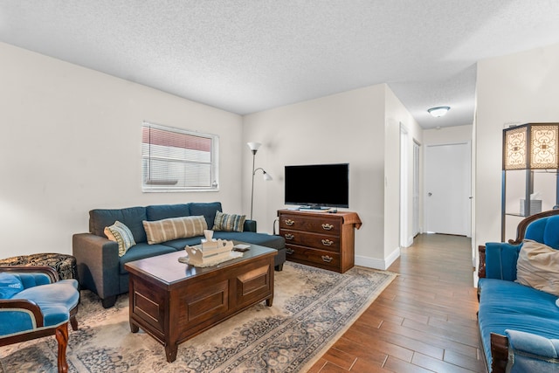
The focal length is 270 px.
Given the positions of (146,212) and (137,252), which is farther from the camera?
(146,212)

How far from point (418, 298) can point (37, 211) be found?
402 cm

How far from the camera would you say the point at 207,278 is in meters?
1.90

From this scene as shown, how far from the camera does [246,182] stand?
5.06 m

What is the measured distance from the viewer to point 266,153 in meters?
4.80

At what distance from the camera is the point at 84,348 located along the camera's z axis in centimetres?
182

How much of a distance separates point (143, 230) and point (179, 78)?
1.95 meters

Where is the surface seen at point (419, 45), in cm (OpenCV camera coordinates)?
(137, -137, 259)

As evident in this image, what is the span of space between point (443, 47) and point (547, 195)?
1779 mm

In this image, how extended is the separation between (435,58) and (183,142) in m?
3.53

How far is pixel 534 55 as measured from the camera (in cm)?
265

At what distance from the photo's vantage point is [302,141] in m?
4.34

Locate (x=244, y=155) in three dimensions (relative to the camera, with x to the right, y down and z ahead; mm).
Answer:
(-681, -589, 5121)

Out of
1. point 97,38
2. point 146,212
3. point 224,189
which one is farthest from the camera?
point 224,189

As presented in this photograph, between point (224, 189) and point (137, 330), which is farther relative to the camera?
point (224, 189)

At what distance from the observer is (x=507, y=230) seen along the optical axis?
279 cm

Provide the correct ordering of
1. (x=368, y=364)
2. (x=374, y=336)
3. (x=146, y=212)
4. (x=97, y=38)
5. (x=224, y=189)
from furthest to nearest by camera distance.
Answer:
(x=224, y=189) > (x=146, y=212) > (x=97, y=38) > (x=374, y=336) > (x=368, y=364)

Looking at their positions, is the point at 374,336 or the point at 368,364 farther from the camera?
the point at 374,336

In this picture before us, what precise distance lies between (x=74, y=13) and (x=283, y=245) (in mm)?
3071

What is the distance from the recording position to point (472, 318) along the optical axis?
7.50ft

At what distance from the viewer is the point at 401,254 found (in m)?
4.41

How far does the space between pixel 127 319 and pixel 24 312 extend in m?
0.92

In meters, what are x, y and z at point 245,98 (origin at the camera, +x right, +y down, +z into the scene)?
(-0.53, -1.38, 4.16)
